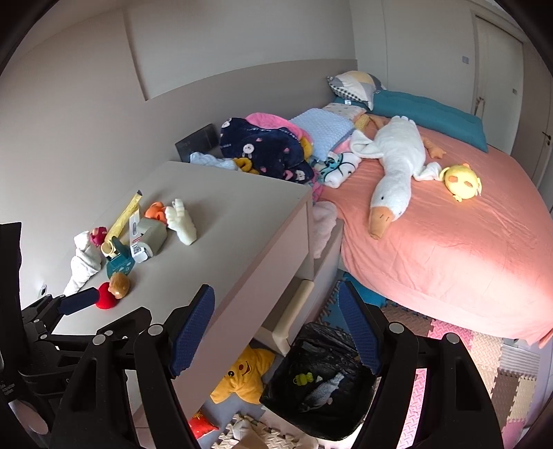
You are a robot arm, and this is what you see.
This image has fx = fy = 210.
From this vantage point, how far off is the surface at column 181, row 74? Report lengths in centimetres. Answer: 49.8 cm
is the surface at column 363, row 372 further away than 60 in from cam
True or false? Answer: false
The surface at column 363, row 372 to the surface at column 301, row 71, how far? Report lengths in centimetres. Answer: 163.0 cm
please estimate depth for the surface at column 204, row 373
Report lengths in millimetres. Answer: 256 mm
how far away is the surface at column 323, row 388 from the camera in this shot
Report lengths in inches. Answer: 26.2 in
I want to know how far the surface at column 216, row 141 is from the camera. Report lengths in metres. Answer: 0.734 m
